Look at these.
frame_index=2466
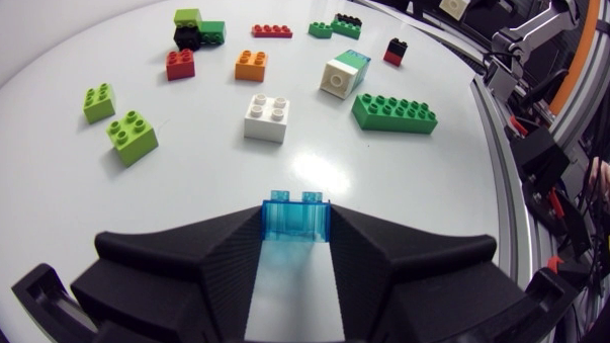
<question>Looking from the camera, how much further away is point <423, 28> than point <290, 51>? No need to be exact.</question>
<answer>Roughly 57 centimetres</answer>
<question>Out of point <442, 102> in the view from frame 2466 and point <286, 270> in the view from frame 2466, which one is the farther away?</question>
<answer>Point <442, 102> in the view from frame 2466</answer>
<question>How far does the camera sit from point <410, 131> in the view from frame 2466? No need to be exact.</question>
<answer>Roughly 22 centimetres</answer>
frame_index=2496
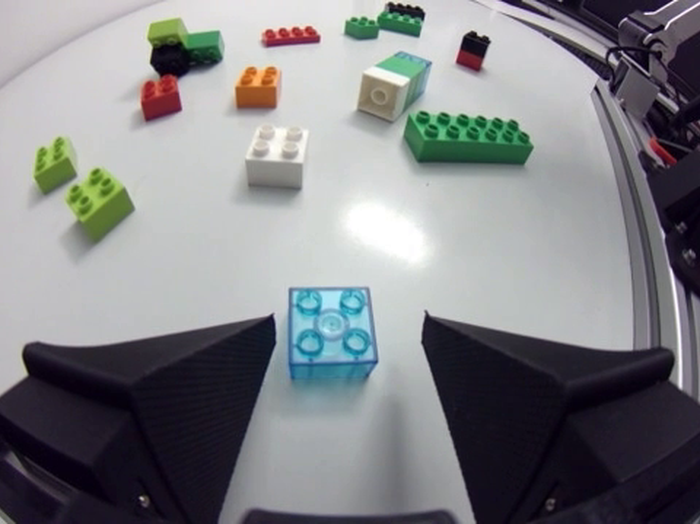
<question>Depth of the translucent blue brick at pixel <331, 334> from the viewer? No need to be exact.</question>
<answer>Roughly 12 centimetres</answer>
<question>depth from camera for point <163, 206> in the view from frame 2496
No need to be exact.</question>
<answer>Roughly 16 centimetres</answer>
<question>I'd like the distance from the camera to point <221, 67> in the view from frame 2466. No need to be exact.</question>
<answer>Roughly 23 centimetres</answer>
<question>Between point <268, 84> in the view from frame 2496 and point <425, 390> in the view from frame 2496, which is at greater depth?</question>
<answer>Point <268, 84> in the view from frame 2496</answer>
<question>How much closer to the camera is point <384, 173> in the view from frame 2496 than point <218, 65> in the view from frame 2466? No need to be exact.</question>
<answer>4 centimetres</answer>
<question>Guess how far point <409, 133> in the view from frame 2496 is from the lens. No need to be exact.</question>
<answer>Roughly 21 centimetres</answer>
